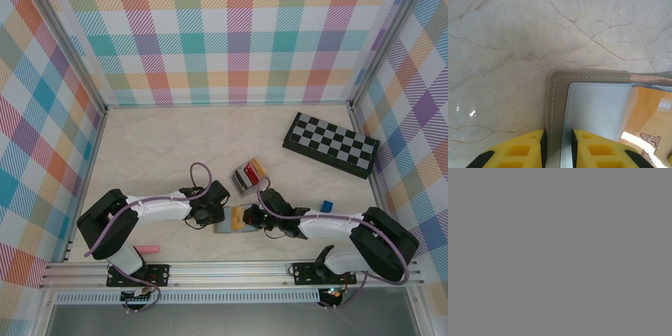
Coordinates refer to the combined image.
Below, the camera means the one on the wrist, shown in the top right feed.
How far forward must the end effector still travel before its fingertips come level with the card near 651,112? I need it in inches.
About 0.4 in along the axis.
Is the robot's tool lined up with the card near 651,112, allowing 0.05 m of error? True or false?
False.
